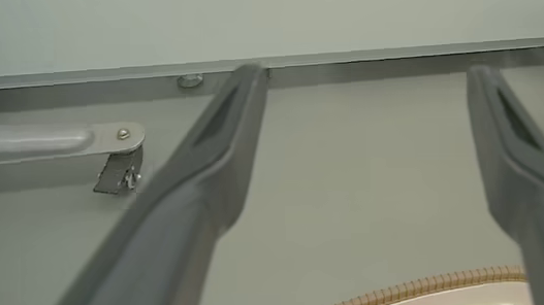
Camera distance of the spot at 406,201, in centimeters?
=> The camera is 65.4 centimeters from the spot at 406,201.
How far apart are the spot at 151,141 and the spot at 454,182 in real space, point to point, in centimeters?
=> My estimate is 41.9 centimeters.
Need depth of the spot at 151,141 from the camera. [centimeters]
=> Its depth is about 73.1 centimeters.
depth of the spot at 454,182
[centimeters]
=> I'd say 67.2 centimeters.
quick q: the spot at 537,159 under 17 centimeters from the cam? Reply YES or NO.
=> YES
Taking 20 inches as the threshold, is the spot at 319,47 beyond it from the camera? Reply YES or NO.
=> YES
